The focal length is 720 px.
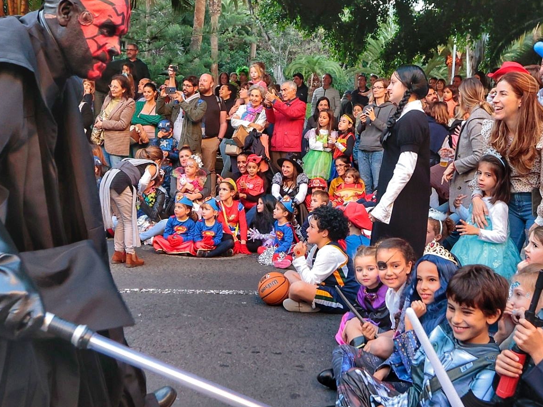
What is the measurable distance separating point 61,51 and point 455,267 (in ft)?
8.42

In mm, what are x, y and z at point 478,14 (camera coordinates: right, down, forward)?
(4253, -3883, 14835)

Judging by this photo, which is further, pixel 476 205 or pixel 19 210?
pixel 476 205

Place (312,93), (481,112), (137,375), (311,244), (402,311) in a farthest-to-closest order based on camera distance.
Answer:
(312,93), (311,244), (481,112), (402,311), (137,375)

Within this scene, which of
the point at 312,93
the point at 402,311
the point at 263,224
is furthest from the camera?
the point at 312,93

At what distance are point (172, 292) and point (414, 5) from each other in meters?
11.2

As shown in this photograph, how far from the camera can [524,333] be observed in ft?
7.89

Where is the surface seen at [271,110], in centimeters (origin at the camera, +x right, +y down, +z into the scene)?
(-1, -132, 1026)

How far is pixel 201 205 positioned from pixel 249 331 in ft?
11.4

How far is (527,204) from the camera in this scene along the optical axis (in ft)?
16.4

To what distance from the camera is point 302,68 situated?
29346 mm

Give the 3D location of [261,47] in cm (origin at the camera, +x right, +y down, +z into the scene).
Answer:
(-45, -685, 3187)

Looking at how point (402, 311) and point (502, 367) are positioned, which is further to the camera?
point (402, 311)

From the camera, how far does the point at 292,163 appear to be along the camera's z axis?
9.20 metres

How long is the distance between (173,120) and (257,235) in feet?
10.8

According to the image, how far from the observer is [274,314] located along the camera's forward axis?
19.4 feet

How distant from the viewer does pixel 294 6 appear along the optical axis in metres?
15.3

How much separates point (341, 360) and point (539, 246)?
51.3 inches

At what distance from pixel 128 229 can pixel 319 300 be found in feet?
8.71

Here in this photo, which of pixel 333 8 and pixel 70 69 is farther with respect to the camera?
pixel 333 8

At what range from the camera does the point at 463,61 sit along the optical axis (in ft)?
87.1

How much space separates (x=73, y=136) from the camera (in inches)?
100

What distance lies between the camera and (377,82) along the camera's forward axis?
8.13 m
